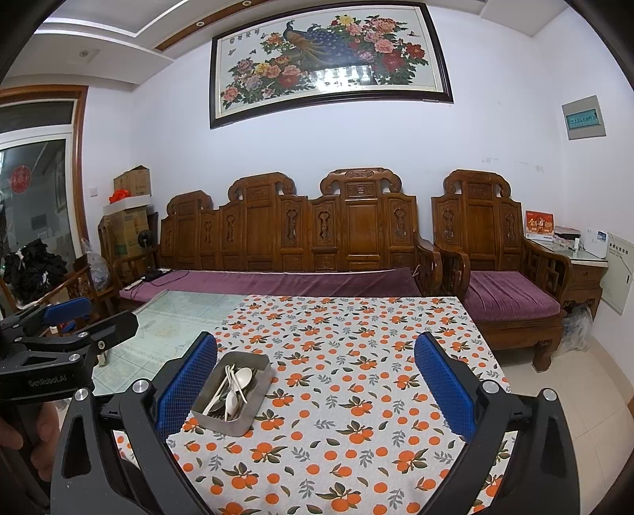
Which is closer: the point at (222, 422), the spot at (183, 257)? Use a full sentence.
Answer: Between the point at (222, 422) and the spot at (183, 257), the lens is nearest to the point at (222, 422).
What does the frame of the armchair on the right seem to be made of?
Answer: It seems to be made of carved wood.
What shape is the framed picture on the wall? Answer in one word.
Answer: Rectangular
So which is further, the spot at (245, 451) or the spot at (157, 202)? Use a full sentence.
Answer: When the spot at (245, 451) and the spot at (157, 202) are compared by camera distance, the farther is the spot at (157, 202).
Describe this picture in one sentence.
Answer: A gripper with blue pads reaches over a table with a fruit-patterned cloth and a tray of utensils, in a living room with carved wooden seating and a large framed flower and peacock picture on the wall.
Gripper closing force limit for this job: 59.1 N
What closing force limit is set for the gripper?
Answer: 59.1 N
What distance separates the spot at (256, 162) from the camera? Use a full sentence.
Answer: From the viewpoint of this photo, the spot at (256, 162) is 1.6 meters away.
